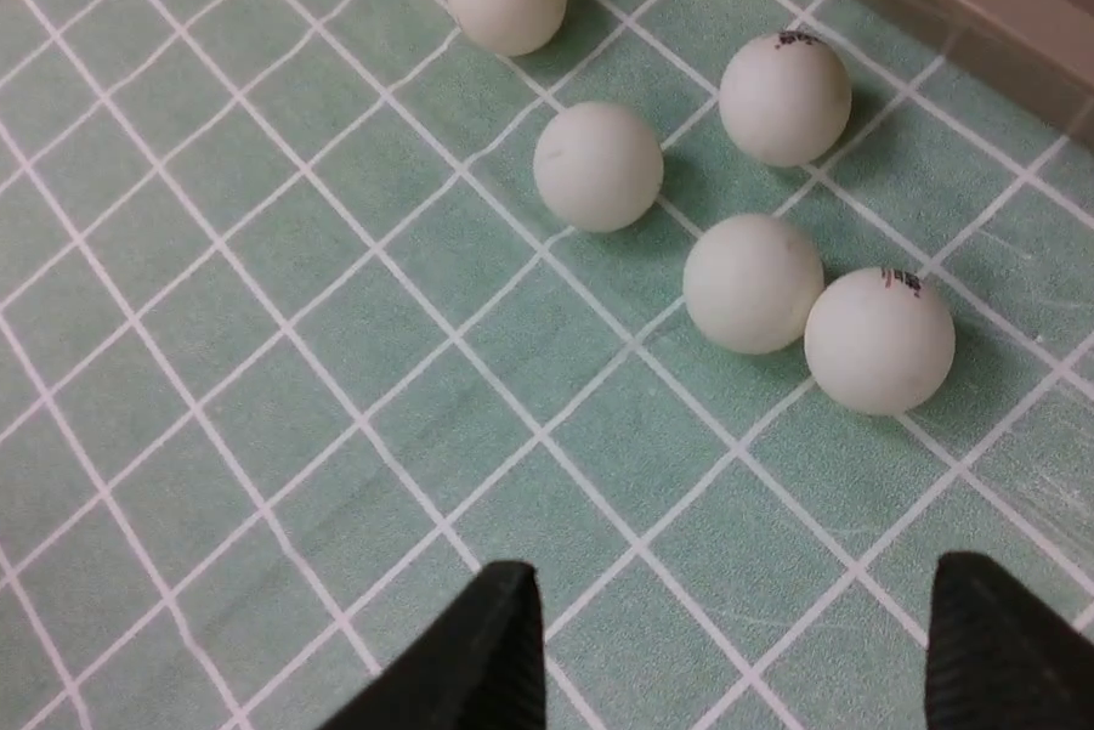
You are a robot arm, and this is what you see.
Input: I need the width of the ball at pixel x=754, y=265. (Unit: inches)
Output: 1.4 inches
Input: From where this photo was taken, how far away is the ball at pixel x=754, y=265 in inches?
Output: 11.8 inches
